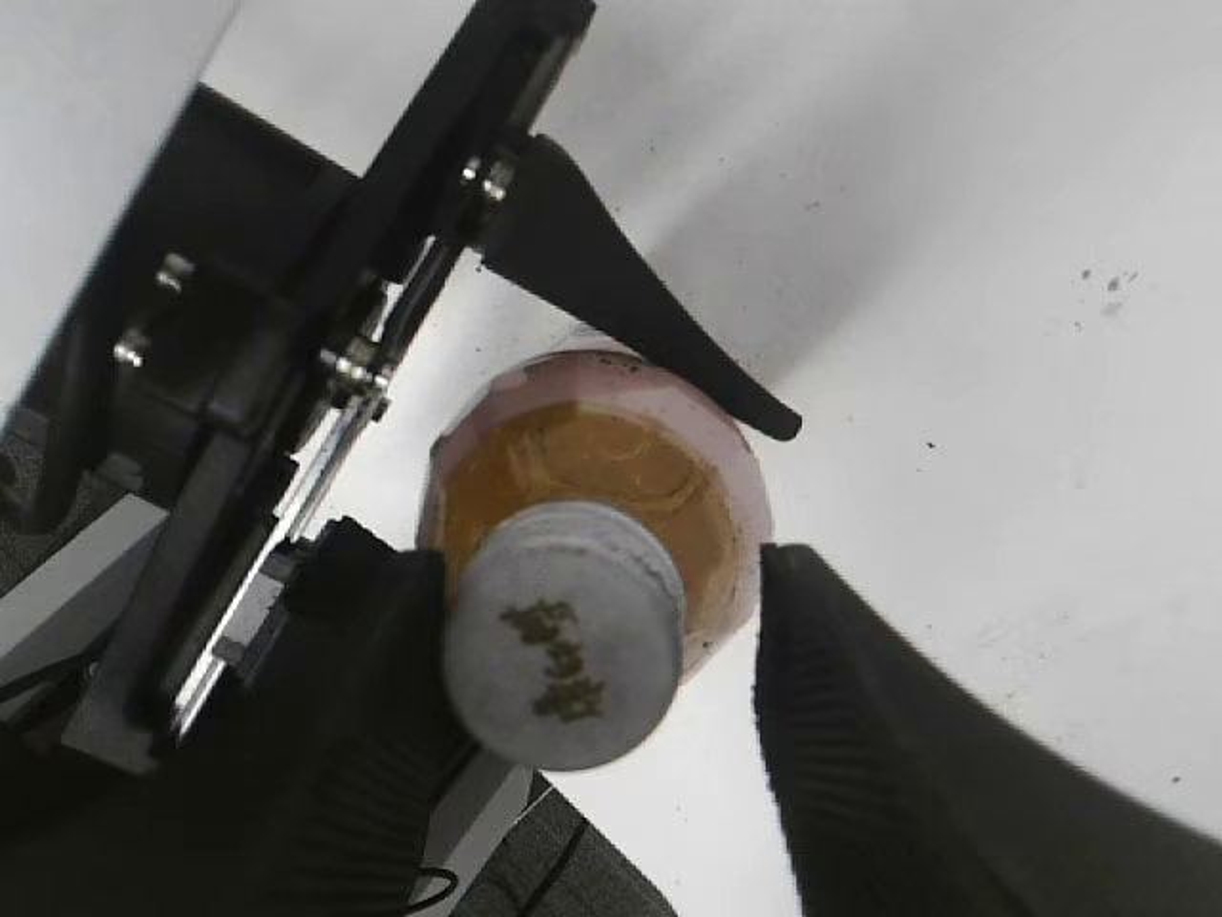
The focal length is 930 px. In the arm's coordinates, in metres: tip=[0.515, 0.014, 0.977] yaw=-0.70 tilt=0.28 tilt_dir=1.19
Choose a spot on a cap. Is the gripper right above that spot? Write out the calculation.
Cap: at (562, 639)
Spot straight below the gripper: (606, 619)
Gap right in the picture: about -0.004 m
Gap up in the picture: about 0.003 m
Picture right, in the arm's axes = (cos(yaw), sin(yaw)) = (cos(-0.70), sin(-0.70)) = (0.765, -0.644)
Picture up, in the arm's axes = (-sin(yaw), cos(yaw)) = (0.644, 0.765)
Move = gap right * picture right + gap up * picture up = -0.004 * (0.765, -0.644) + 0.003 * (0.644, 0.765) = (-0.001, 0.005) m
New position = tip + move = (0.515, 0.014) + (-0.001, 0.005) = (0.514, 0.019) m
Distance to move = sqrt((-0.001)^2 + 0.005^2) = 0.005 m
Lined up (within 0.02 m)? 0.005 < 0.02, so yes
